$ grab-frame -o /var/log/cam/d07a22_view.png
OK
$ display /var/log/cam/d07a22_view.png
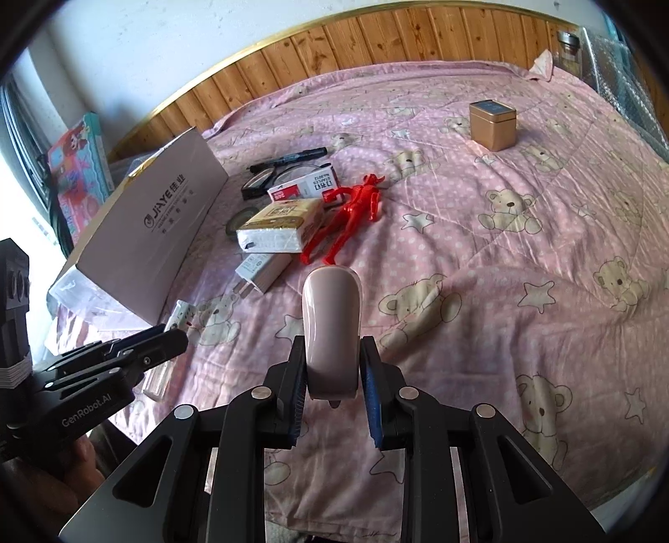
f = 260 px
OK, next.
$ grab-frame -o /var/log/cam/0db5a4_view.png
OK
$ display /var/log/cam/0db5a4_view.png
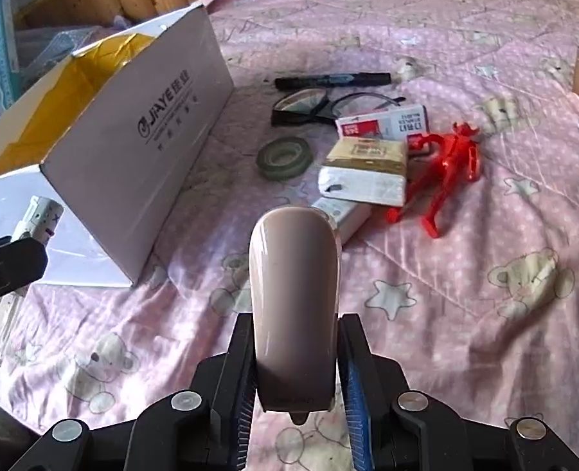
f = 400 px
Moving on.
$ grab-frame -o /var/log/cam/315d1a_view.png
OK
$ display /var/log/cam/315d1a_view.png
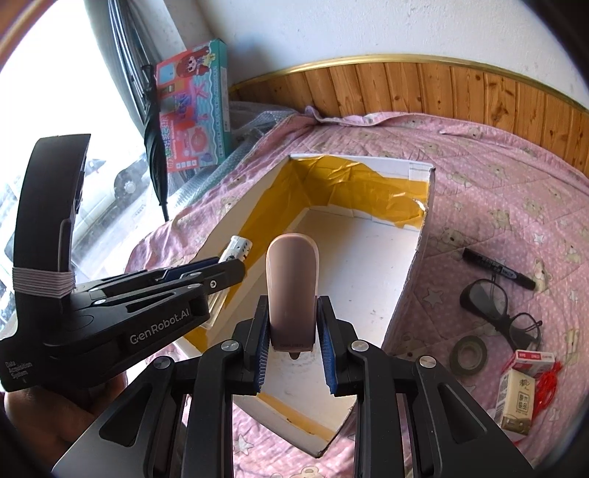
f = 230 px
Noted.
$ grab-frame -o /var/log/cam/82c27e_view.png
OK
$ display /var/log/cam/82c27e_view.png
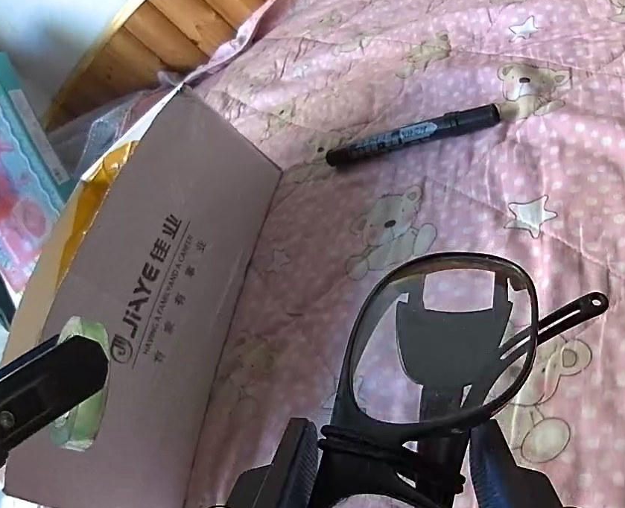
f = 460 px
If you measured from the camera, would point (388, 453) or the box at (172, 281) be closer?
Point (388, 453)
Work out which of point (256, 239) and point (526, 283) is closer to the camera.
Point (526, 283)
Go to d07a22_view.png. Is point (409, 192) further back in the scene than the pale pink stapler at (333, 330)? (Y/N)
Y
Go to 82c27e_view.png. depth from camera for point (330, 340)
25.0 centimetres
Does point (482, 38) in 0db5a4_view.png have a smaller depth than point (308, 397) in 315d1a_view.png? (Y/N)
N
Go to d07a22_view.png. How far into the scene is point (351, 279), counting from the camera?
9.8 centimetres
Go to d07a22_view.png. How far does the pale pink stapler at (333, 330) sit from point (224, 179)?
41.1 centimetres
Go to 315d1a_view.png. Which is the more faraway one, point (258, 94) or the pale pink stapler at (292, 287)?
Point (258, 94)
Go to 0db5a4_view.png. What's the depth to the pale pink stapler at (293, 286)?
9.7 centimetres
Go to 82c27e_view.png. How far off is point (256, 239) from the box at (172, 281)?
8.8 centimetres
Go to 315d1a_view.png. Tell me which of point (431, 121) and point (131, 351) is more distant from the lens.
Point (431, 121)
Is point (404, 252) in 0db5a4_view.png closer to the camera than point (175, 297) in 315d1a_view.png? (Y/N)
N
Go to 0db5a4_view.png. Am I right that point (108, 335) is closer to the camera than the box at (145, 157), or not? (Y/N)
Y
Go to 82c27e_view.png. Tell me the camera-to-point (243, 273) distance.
34.0 centimetres
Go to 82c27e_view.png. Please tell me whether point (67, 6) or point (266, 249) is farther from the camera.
Point (67, 6)
